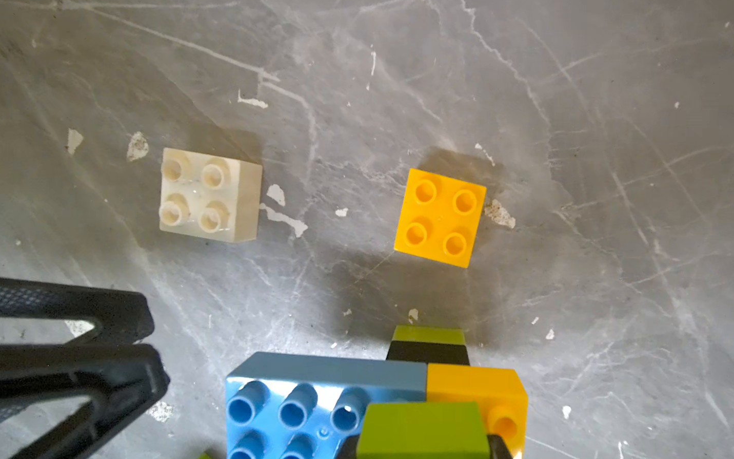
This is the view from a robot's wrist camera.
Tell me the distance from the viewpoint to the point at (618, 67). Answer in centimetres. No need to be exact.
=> 14 cm
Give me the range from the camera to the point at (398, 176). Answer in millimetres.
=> 159 mm
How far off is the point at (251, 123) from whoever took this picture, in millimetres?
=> 170 mm
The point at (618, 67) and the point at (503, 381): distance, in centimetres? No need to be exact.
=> 13 cm
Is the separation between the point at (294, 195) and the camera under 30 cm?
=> yep
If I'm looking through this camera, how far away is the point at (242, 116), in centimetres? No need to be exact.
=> 17 cm
